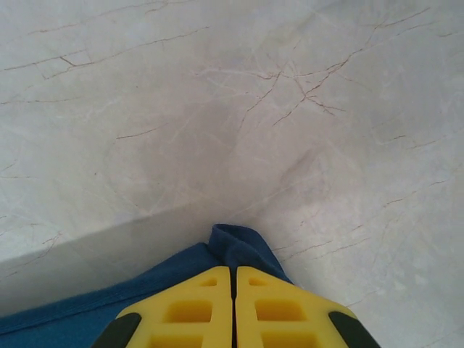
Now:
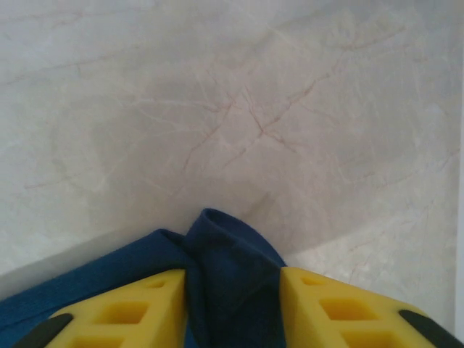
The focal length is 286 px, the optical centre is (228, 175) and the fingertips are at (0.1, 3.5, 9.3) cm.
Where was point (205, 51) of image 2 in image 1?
[259, 30]
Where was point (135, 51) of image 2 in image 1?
[205, 30]
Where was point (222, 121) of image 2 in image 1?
[272, 87]
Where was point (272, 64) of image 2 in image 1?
[314, 41]
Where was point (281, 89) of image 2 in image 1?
[321, 61]
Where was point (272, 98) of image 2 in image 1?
[314, 68]
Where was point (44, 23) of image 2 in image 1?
[140, 10]
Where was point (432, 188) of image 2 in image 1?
[460, 152]
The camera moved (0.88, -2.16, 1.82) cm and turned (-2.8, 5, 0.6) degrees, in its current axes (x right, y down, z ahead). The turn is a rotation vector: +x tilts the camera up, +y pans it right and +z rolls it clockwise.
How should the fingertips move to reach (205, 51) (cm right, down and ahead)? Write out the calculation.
In image 1: (259, 30)
Lens distortion: small
With the camera's turn undone = (259, 30) rotated by (2.8, -5, -0.6) degrees = (233, 13)
Parallax in y = 13 - 51 = -38 px
Pixels from centre = 13 - 175 = -162 px
Depth = (focal length × move down - pixels from centre × move ahead) / parallax = (286 × (-2.16) - (-162) × 1.82) / (-38) = (-617.76 - (-294.84)) / (-38) = -322.92 / (-38) = 8.5 cm
Right of the camera = (x - centre x) × depth / focal length = (205 - 228) × 8.5 / 286 = -0.7 cm
Down from the camera = (y - centre y) × depth / focal length = (51 - 175) × 8.5 / 286 = -3.7 cm
From the fingertips = (right, down, depth) - fingertips = (-0.7, -3.7, 8.5) - (0.1, 3.5, 9.3) = (-0.8, -7.2, -0.8) cm
Would the fingertips close on that exact spot? no
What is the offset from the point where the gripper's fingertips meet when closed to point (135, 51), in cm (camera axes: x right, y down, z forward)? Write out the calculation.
In image 1: (205, 30)
Lens distortion: small
With the camera's turn undone = (205, 30) rotated by (2.8, -5, -0.6) degrees = (177, 11)
Parallax in x = 177 - 135 = 42 px
Pixels from centre = 177 - 228 = -51 px
Depth = (focal length × move right - pixels from centre × move ahead) / parallax = (286 × 0.88 - (-51) × 1.82) / 42 = (251.68 - (-92.82)) / 42 = 344.5 / 42 = 8.2 cm
Right of the camera = (x - centre x) × depth / focal length = (135 - 228) × 8.2 / 286 = -2.7 cm
Down from the camera = (y - centre y) × depth / focal length = (51 - 175) × 8.2 / 286 = -3.6 cm
From the fingertips = (right, down, depth) - fingertips = (-2.7, -3.6, 8.2) - (0.1, 3.5, 9.3) = (-2.8, -7.1, -1.1) cm
Would the fingertips close on that exact spot? no
